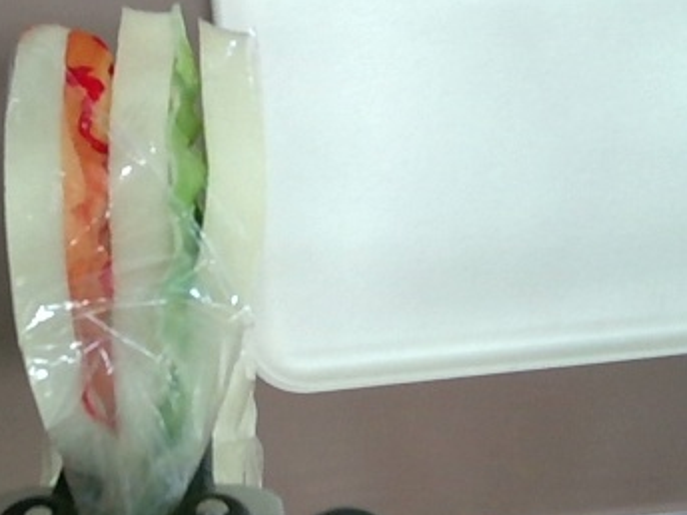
The Euclidean distance from pixel <332, 230> to the sandwich at pixel <132, 244> measures 10.3 inches.
Looking through the camera, pixel <558, 220> is about 16.2 inches away.
Compared with the sandwich at pixel <132, 244>, pixel <332, 230> is farther from the lens by 10.2 inches.
Measured from the camera, pixel <574, 500> is 19.3 inches away.
